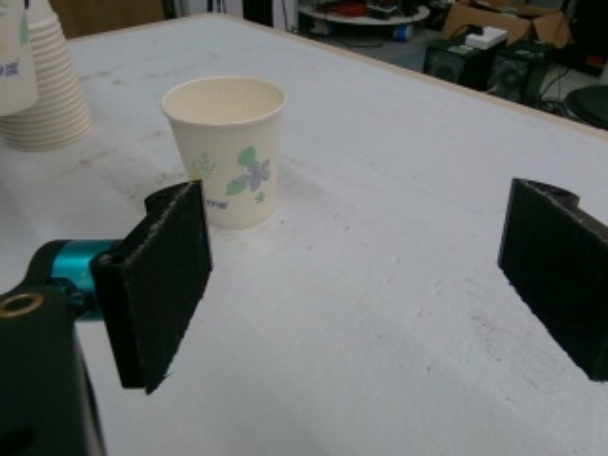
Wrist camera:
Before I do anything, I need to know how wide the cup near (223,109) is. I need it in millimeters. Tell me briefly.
Around 57 millimeters, I'd say.

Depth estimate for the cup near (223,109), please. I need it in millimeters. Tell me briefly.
I'd estimate 278 millimeters.

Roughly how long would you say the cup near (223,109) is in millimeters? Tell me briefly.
Roughly 99 millimeters.

